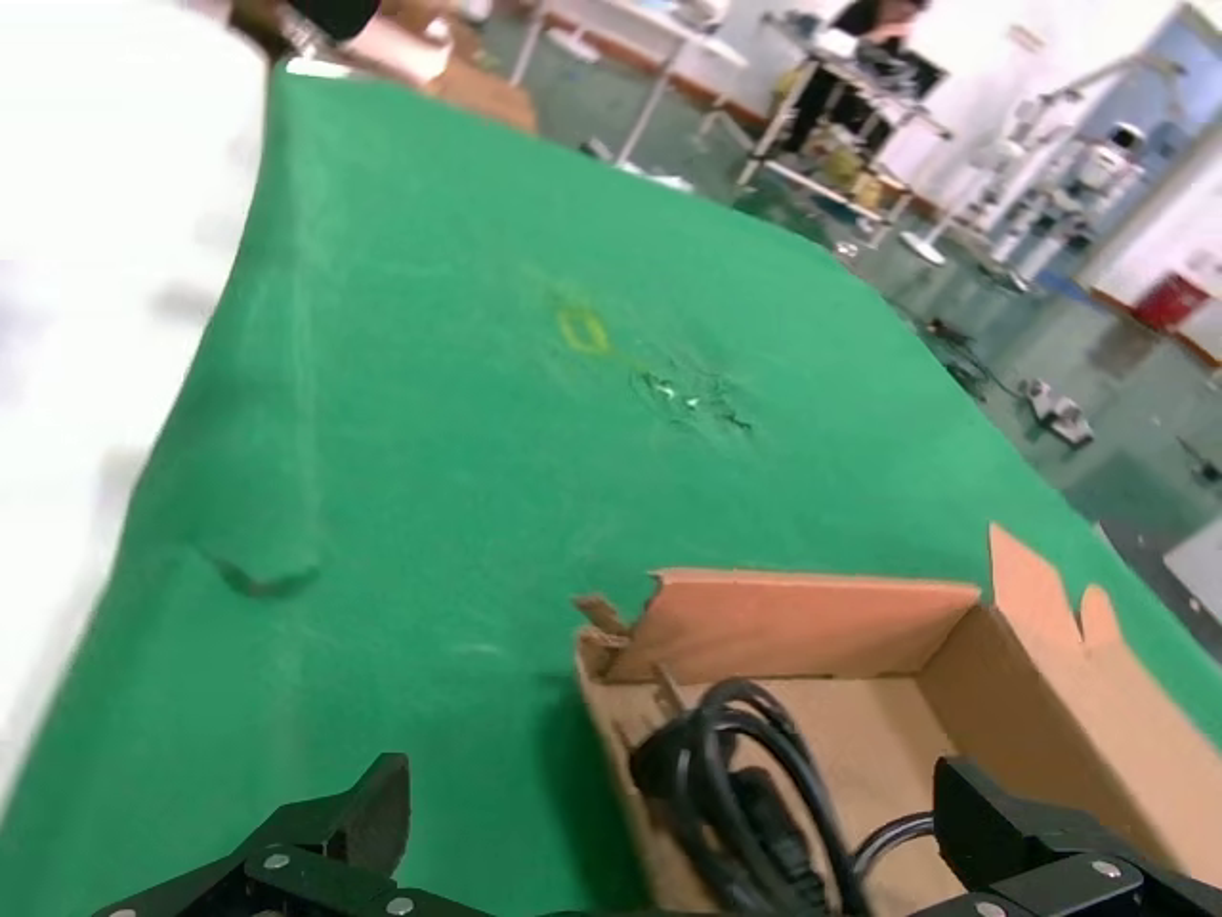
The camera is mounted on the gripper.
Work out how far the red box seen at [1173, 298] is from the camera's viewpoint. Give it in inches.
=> 228.7 inches
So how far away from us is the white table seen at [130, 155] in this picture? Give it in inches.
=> 14.6 inches
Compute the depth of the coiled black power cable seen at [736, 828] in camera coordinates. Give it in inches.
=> 8.0 inches
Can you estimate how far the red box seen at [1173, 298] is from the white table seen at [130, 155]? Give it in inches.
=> 284.7 inches
